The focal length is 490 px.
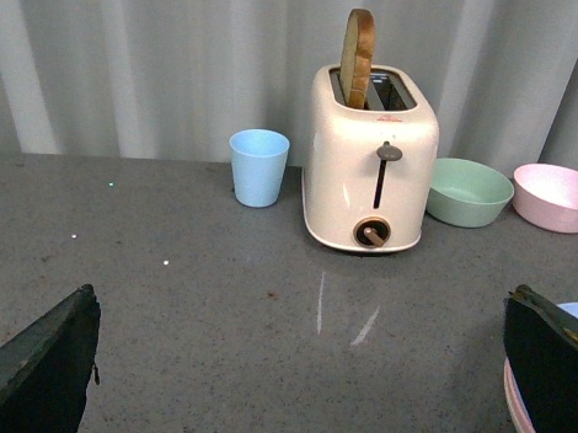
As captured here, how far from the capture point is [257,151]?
66.8 centimetres

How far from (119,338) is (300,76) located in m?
0.433

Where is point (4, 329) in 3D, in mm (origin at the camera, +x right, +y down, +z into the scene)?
(-265, 105, 441)

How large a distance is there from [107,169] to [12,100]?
17.0 cm

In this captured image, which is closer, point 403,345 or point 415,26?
point 403,345

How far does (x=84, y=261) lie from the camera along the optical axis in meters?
0.529

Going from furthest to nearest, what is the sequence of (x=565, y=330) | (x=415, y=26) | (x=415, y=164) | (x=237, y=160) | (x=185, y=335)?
1. (x=415, y=26)
2. (x=237, y=160)
3. (x=415, y=164)
4. (x=185, y=335)
5. (x=565, y=330)

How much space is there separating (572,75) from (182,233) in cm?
56.9

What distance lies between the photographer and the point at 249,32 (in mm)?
636

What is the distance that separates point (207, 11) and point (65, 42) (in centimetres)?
21.1

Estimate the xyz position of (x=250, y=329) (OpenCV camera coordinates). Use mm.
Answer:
(-37, 106, 466)

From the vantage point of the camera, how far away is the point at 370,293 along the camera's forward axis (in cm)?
52.2

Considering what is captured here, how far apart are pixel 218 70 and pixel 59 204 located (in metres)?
0.279

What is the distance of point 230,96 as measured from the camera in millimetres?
684

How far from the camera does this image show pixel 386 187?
0.512 meters

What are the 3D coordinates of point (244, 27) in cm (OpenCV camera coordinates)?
(-5.9, -24.7, 63.0)

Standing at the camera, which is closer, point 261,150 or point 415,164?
point 415,164

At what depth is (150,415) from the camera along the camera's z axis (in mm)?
382

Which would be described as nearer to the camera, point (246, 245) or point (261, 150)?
point (246, 245)

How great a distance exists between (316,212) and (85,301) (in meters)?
0.473

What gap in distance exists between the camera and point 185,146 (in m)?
0.759

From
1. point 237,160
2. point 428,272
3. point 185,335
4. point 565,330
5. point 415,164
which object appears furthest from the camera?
point 237,160

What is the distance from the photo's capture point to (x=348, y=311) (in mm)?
496
